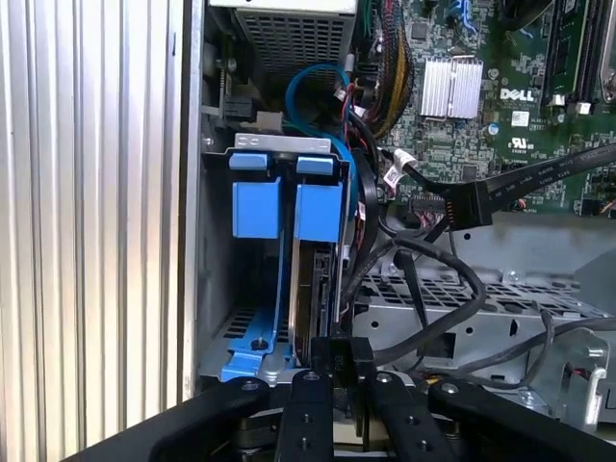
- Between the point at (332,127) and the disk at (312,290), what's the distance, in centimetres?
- They're about 10.9 cm apart.
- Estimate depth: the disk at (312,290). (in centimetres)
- It's roughly 18.8 cm from the lens.
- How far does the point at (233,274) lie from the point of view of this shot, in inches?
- It's 10.3 in away.
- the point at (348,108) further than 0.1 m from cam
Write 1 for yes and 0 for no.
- 1
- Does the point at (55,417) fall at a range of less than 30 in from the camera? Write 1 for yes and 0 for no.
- 1
